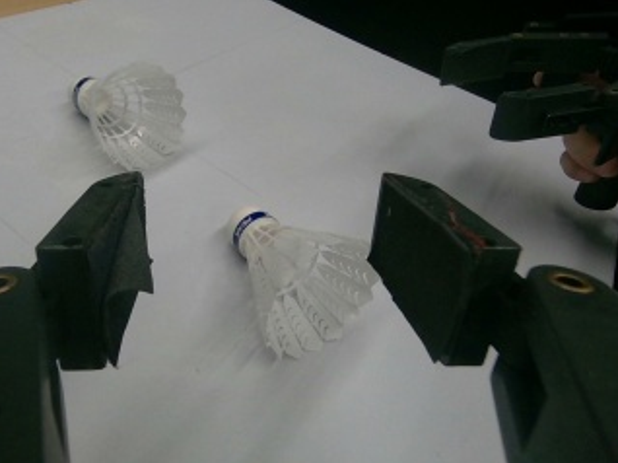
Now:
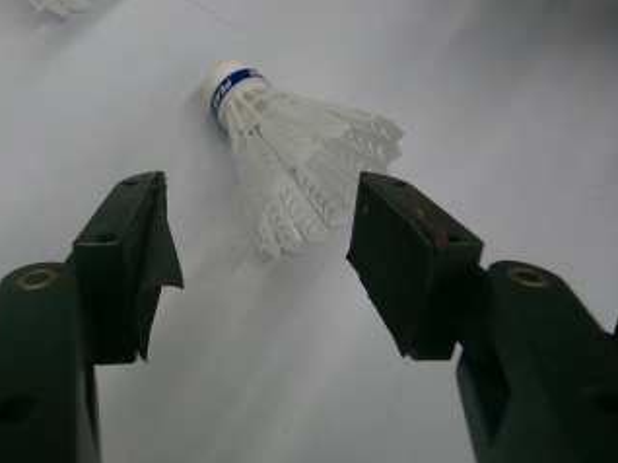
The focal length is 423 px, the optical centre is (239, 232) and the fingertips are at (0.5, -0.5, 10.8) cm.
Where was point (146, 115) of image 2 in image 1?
[179, 241]
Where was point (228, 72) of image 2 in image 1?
[249, 212]
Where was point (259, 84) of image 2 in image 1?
[271, 222]
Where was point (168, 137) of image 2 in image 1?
[194, 258]
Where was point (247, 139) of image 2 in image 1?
[262, 259]
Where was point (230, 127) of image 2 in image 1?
[248, 252]
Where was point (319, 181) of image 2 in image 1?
[316, 302]
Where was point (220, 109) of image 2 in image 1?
[241, 238]
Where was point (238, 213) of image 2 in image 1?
[248, 321]
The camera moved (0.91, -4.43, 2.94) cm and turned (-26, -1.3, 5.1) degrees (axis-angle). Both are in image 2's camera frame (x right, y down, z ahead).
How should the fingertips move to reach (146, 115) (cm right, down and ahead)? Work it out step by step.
Match in image 1: (179, 241)
Lens distortion: small
Without the rotation = (179, 241) rotated by (26, 1.3, -5.1) degrees = (175, 43)
Disparity in y = 43 - 115 = -72 px
Pixels from centre = 43 - 232 = -189 px
Depth = (focal length * move down - pixels from centre * move ahead) / disparity = (423 * (-4.43) - (-189) * 2.94) / (-72) = (-1873.89 - (-555.66)) / (-72) = -1318.23 / (-72) = 18.3 cm
Right of the camera = (x - centre x) * depth / focal length = (146 - 239) * 18.3 / 423 = -4.0 cm
Down from the camera = (y - centre y) * depth / focal length = (115 - 232) * 18.3 / 423 = -5.1 cm
From the fingertips = (right, down, depth) - fingertips = (-4.0, -5.1, 18.3) - (0.5, -0.5, 10.8) = (-4.5, -4.6, 7.5) cm
Between the fingers? no
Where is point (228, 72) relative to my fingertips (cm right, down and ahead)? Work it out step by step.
Match in image 1: (249, 212)
Lens distortion: small
Without the rotation = (249, 212) rotated by (26, 1.3, -5.1) degrees = (249, -1)
Disparity in y = -1 - 72 = -73 px
Pixels from centre = -1 - 232 = -233 px
Depth = (focal length * move down - pixels from centre * move ahead) / disparity = (423 * (-4.43) - (-233) * 2.94) / (-73) = (-1873.89 - (-685.02)) / (-73) = -1188.87 / (-73) = 16.3 cm
Right of the camera = (x - centre x) * depth / focal length = (228 - 239) * 16.3 / 423 = -0.4 cm
Down from the camera = (y - centre y) * depth / focal length = (72 - 232) * 16.3 / 423 = -6.2 cm
From the fingertips = (right, down, depth) - fingertips = (-0.4, -6.2, 16.3) - (0.5, -0.5, 10.8) = (-0.9, -5.7, 5.5) cm
Between the fingers? no
